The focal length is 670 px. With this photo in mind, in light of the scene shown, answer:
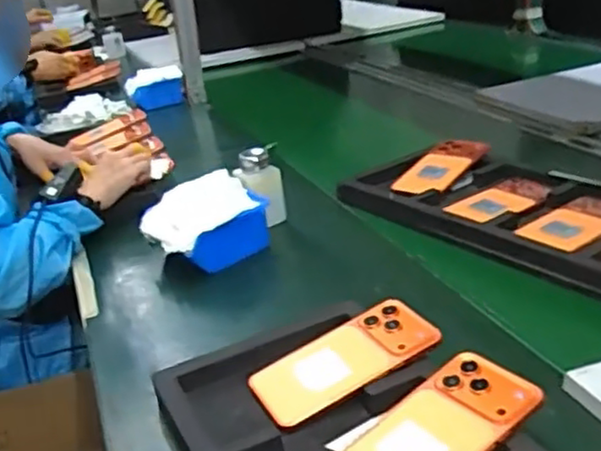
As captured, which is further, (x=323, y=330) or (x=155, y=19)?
(x=155, y=19)

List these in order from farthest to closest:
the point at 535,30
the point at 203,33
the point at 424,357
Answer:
the point at 203,33 > the point at 535,30 > the point at 424,357

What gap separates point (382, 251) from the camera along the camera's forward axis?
830mm

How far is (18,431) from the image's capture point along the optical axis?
1.051m

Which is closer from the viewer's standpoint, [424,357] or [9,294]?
[424,357]

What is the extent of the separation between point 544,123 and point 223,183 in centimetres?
64.6

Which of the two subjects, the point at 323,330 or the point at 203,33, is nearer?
the point at 323,330

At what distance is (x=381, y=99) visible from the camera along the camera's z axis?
156.6cm

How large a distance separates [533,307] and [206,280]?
1.219ft

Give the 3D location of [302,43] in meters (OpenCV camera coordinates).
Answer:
(0.002, -0.540, 2.016)

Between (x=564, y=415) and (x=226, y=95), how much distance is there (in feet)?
4.816

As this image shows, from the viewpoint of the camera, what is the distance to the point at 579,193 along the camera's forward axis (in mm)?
926

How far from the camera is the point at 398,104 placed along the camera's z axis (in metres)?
1.516

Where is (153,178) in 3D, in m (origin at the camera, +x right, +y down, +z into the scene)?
(-0.232, -0.074, 1.044)

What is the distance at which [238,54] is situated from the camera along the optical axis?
78.90 inches

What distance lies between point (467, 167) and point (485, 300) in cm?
32.5

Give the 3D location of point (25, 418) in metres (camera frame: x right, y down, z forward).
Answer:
(-0.443, 0.312, 1.046)

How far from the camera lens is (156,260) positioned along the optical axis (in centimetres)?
89.3

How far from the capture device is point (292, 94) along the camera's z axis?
1.784 m

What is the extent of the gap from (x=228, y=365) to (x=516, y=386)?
0.808 feet

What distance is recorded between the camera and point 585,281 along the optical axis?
2.467ft

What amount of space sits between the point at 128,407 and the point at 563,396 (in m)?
0.390

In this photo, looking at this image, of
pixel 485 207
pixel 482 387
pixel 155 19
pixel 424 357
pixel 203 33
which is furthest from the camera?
pixel 155 19
